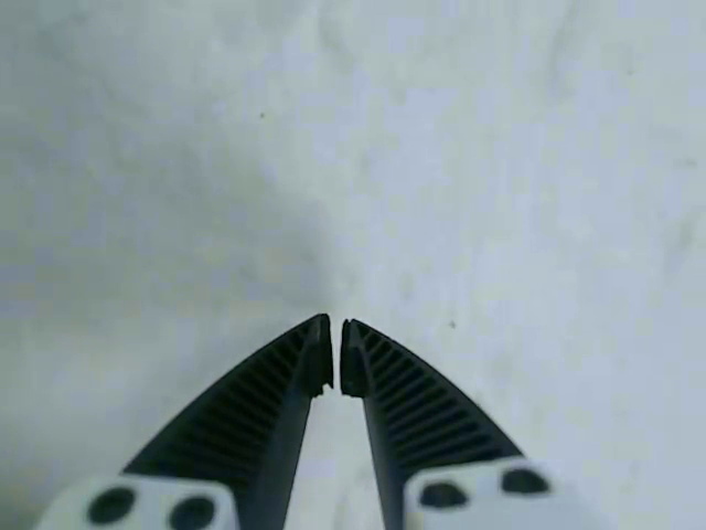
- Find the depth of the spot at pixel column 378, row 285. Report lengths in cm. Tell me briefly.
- About 13.6 centimeters.
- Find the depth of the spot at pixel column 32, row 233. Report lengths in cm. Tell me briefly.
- About 12.5 centimeters.
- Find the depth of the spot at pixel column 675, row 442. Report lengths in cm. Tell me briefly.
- About 15.7 centimeters.
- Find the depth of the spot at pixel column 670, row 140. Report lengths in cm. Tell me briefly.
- About 13.3 centimeters.
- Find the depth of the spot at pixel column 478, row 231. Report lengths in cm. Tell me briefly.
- About 13.5 centimeters.
